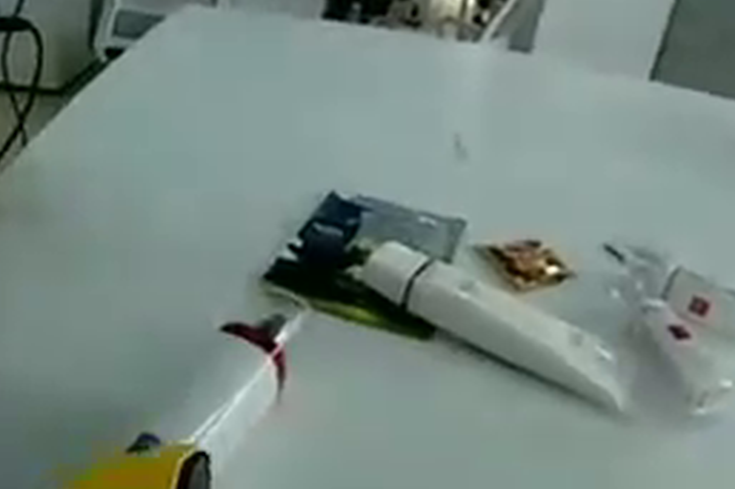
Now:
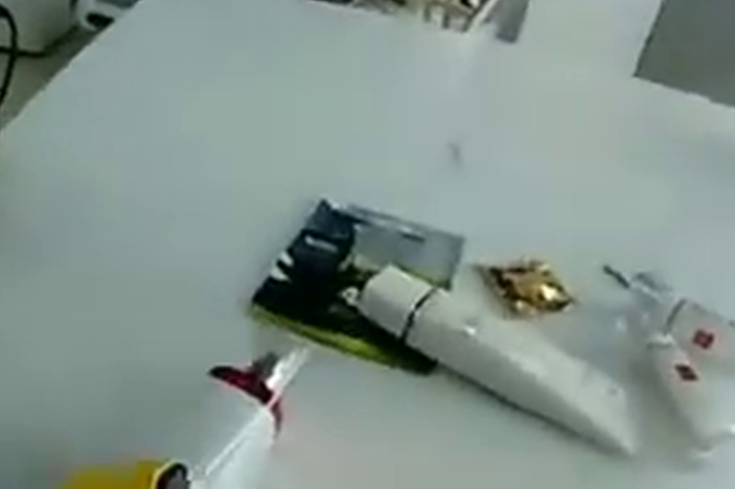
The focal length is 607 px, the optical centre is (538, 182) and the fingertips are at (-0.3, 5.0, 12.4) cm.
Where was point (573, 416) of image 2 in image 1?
[567, 375]
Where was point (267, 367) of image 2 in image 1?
[275, 326]
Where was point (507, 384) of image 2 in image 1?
[504, 346]
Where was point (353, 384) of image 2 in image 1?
[355, 346]
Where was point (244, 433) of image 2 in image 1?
[250, 386]
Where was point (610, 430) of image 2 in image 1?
[604, 388]
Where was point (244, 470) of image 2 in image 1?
[247, 418]
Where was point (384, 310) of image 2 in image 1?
[384, 277]
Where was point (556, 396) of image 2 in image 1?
[551, 357]
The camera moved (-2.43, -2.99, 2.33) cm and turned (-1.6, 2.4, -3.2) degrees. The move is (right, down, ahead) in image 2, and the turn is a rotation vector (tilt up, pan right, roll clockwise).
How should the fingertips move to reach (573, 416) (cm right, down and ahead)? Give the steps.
Match in image 1: (567, 375)
Lens distortion: too large to triangulate
Depth by eye ≈ 33.3 cm
Right of the camera ≈ 2.0 cm
Down from the camera ≈ 13.5 cm
From the fingertips = (right, down, depth) - fingertips = (2.0, 13.5, 33.3) - (-0.3, 5.0, 12.4) = (2.3, 8.5, 20.9) cm
Between the fingers? no
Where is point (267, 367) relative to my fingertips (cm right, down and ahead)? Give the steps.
Match in image 1: (275, 326)
Lens distortion: too large to triangulate
Depth by eye ≈ 26.5 cm
Right of the camera ≈ -13.2 cm
Down from the camera ≈ 9.0 cm
From the fingertips = (right, down, depth) - fingertips = (-13.2, 9.0, 26.5) - (-0.3, 5.0, 12.4) = (-12.9, 4.0, 14.1) cm
Between the fingers? no
